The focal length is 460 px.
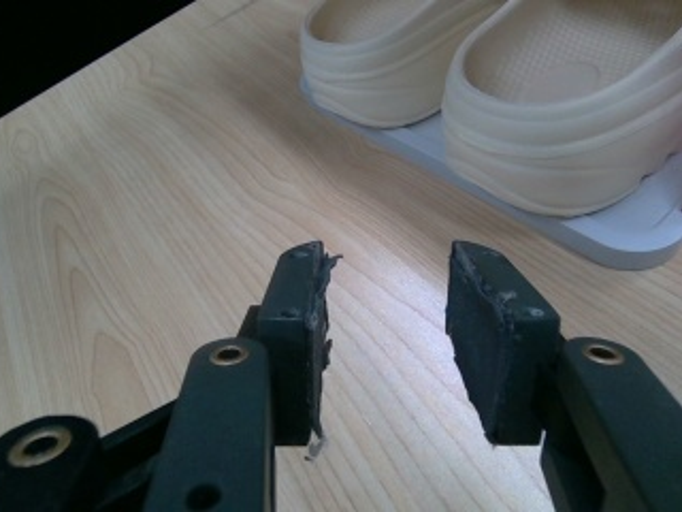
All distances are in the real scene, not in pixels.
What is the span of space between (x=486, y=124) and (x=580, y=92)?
0.05 meters

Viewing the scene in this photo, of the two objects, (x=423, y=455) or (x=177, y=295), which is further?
(x=177, y=295)

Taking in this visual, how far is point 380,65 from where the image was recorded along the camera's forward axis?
222 mm

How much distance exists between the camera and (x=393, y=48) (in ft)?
0.71

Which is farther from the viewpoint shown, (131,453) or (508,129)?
(508,129)

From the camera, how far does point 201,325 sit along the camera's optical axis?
22.6cm

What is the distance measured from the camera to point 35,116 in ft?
1.37

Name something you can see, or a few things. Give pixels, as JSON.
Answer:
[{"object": "beige clogs", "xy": [542, 97]}]

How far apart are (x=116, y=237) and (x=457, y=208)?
0.20 meters

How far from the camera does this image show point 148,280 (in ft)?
0.84

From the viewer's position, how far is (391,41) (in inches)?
8.49

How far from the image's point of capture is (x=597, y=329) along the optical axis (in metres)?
0.17

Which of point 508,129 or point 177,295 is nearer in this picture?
point 508,129

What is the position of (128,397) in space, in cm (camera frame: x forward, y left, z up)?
(21.4, 9.7, -6.5)

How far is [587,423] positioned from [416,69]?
20.4 centimetres

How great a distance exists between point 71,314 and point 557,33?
0.28 meters

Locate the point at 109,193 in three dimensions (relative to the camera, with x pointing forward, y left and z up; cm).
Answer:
(31.4, 15.6, 4.2)

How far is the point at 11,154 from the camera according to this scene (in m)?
0.39
